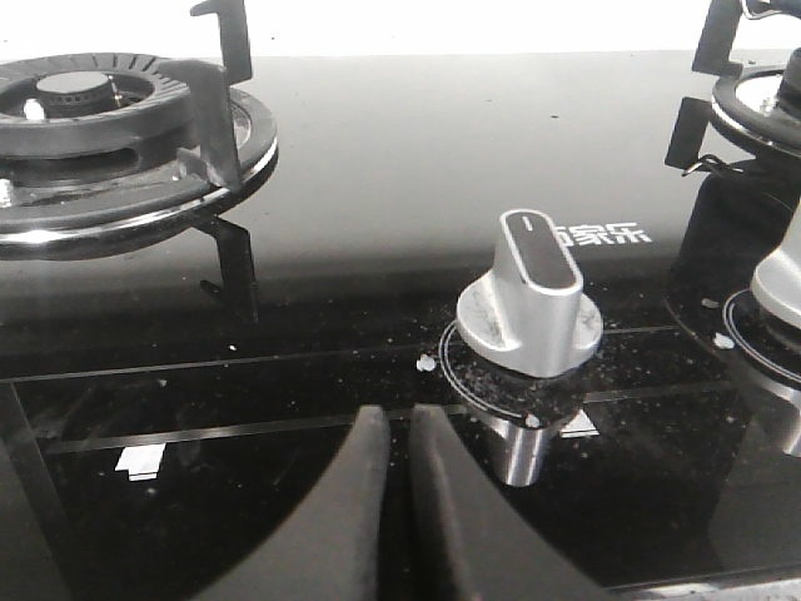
the silver knob at (528, 301) broader than 7cm
Answer in JSON. Answer: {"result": false}
What's the depth of the silver knob at (528, 301) in this frame (centimeters)? Answer in JSON. Answer: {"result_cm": 15.8}
